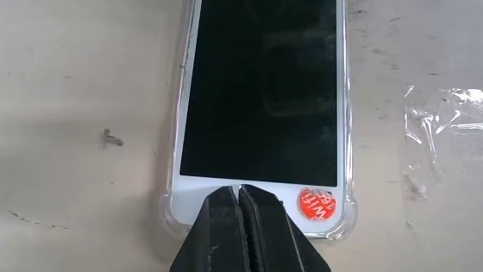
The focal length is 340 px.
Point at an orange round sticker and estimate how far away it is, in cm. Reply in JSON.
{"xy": [317, 205], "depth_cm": 11.1}
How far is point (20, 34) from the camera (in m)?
0.125
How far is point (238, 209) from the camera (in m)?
0.084
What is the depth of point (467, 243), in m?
0.118
